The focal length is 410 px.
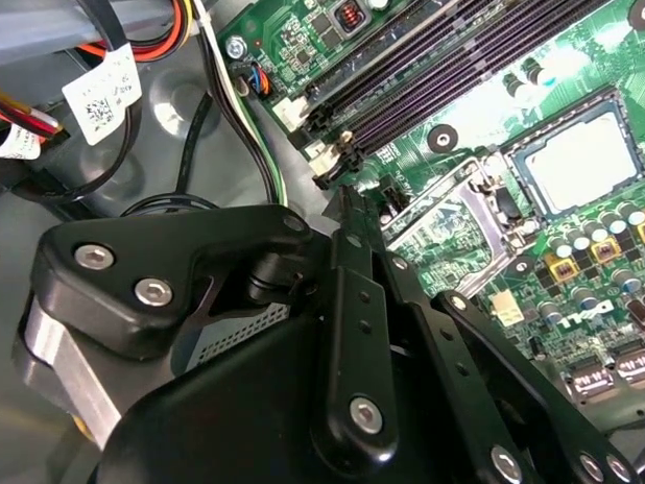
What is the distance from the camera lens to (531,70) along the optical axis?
0.484ft

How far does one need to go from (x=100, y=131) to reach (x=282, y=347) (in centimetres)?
6.0

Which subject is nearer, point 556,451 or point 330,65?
point 556,451

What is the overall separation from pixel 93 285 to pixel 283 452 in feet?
0.133

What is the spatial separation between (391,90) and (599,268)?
0.429 feet

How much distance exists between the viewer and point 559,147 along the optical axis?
15.6 cm

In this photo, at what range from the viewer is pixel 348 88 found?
15.0 centimetres

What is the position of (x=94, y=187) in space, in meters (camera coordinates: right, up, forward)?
(-0.067, 0.016, 0.121)

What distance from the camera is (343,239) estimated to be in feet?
0.389

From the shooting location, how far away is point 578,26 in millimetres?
140

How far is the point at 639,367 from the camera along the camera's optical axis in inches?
8.46

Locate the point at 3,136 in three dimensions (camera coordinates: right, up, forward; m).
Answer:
(-0.087, 0.029, 0.111)

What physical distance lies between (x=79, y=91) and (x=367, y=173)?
0.115 m

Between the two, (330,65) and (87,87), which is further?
(330,65)

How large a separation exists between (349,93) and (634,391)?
218mm

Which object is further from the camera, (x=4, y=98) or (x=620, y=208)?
(x=620, y=208)

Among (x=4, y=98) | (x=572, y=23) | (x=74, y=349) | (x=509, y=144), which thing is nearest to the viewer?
(x=74, y=349)

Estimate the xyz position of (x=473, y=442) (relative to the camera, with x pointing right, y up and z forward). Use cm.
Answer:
(2.5, -3.3, 6.8)

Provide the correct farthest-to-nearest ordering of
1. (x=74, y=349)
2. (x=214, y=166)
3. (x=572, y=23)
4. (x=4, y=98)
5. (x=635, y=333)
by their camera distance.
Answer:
(x=635, y=333)
(x=214, y=166)
(x=572, y=23)
(x=4, y=98)
(x=74, y=349)

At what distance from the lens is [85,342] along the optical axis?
0.227 feet

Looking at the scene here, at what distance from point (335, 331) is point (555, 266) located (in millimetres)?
145

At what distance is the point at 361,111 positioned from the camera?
0.520 feet

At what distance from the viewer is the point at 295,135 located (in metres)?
0.148
